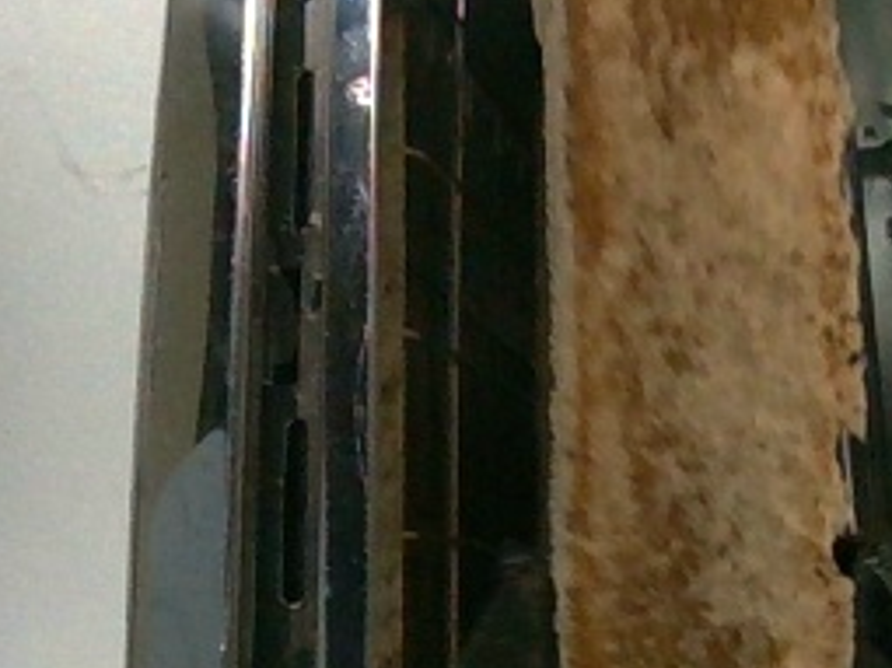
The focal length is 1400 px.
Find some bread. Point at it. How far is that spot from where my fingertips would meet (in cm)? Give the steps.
Where the fingertips would meet: at (589, 581), depth ≈ 10.0 cm
Bread: at (687, 218), depth ≈ 8.3 cm
Forward = object depth − fingertip depth = 8.3 − 10.0 = -1.7 cm
Right of the fingertips ≈ 0.4 cm
Down from the fingertips ≈ -2.5 cm
Straight-line distance = √(forward² + right² + down²) = √((-1.7)² + 0.4² + (-2.5)²) = 3.0 cm
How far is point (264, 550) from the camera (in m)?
0.16
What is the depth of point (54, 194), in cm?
41.1
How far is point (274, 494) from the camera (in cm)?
16.0
